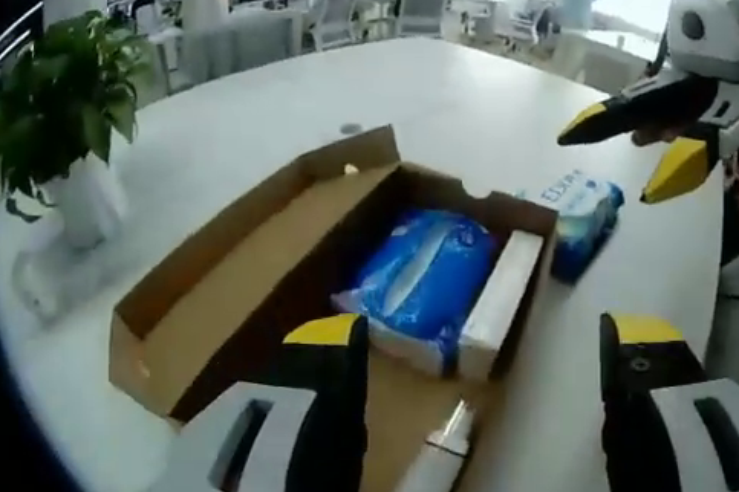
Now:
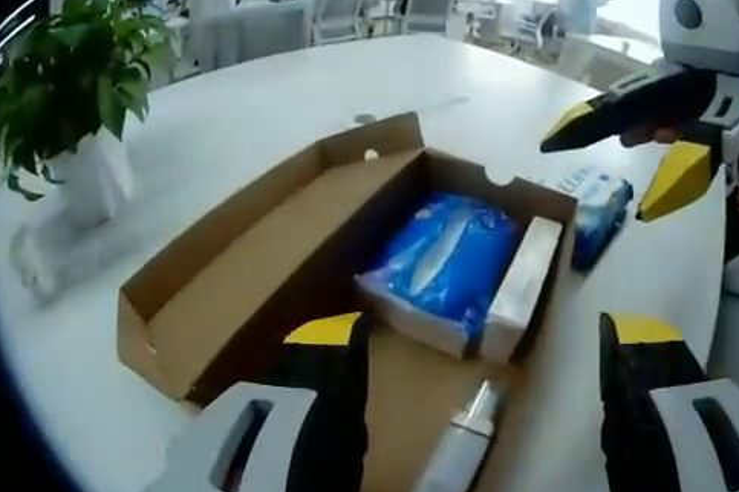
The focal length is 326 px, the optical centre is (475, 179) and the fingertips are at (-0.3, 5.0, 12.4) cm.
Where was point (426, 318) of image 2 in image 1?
[400, 338]
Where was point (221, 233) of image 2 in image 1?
[207, 251]
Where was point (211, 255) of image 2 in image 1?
[199, 274]
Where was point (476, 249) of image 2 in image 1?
[451, 268]
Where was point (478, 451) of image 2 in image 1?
[452, 470]
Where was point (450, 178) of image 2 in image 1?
[427, 192]
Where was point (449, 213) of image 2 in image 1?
[425, 229]
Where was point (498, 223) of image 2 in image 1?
[476, 239]
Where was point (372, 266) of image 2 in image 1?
[348, 286]
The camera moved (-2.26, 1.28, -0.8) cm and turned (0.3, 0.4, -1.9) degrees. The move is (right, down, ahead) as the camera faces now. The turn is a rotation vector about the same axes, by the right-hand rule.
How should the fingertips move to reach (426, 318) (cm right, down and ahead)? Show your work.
Same point in image 1: (400, 338)
Lens distortion: too large to triangulate
Depth ~ 21.1 cm
Right of the camera ~ -3.5 cm
Down from the camera ~ 9.7 cm
Offset = (right, down, depth) - fingertips = (-3.5, 9.7, 21.1) - (-0.3, 5.0, 12.4) = (-3.2, 4.7, 8.7) cm
Between the fingers? no
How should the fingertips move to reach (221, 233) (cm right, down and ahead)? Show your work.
Same point in image 1: (207, 251)
Lens distortion: too large to triangulate
Depth ~ 22.7 cm
Right of the camera ~ -23.3 cm
Down from the camera ~ 4.9 cm
Offset = (right, down, depth) - fingertips = (-23.3, 4.9, 22.7) - (-0.3, 5.0, 12.4) = (-23.0, -0.1, 10.3) cm
Between the fingers? no
